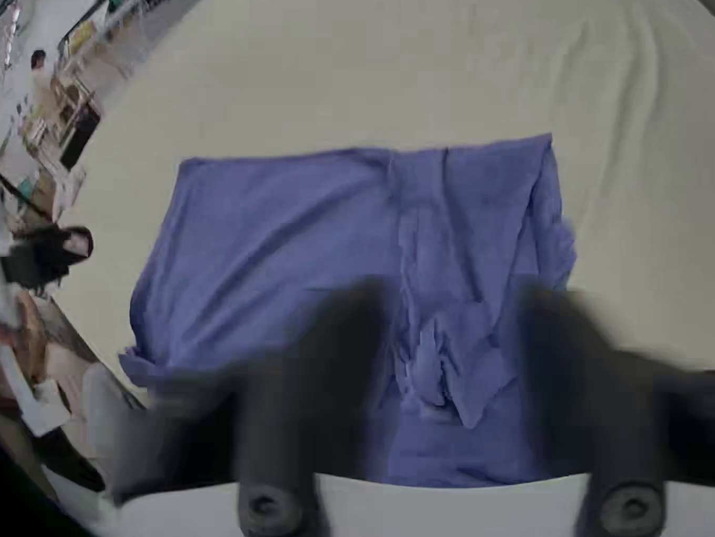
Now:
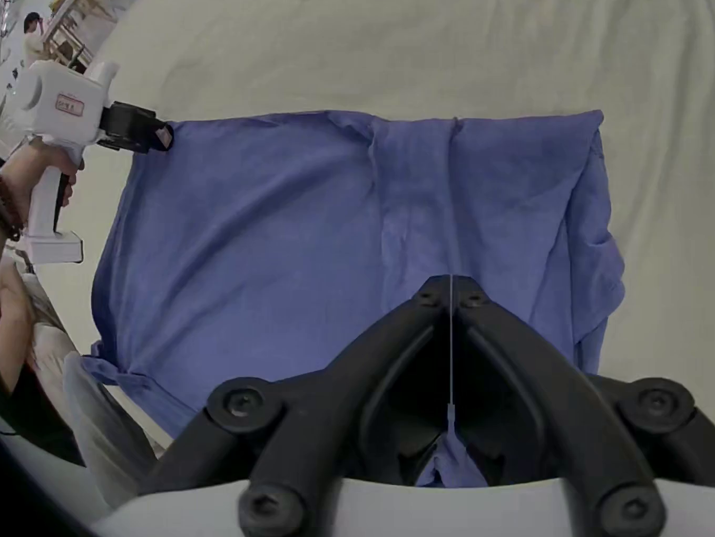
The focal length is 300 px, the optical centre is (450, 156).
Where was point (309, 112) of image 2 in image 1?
[336, 147]
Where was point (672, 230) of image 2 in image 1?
[621, 213]
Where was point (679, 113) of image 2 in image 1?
[624, 125]
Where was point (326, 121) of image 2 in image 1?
[352, 154]
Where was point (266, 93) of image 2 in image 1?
[297, 135]
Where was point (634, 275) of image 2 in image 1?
[592, 247]
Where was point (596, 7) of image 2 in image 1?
[554, 51]
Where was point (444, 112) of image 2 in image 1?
[439, 142]
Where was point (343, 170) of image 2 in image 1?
[366, 187]
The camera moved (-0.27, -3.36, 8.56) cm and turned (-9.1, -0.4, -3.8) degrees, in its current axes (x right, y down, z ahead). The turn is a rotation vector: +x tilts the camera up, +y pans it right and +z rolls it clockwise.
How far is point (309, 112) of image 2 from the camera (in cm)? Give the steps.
Same point in image 1: (336, 147)
Lens distortion: too large to triangulate
Depth ≈ 26.4 cm
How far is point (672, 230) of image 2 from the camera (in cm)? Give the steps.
Same point in image 1: (621, 213)
Lens distortion: too large to triangulate
Depth ≈ 19.5 cm
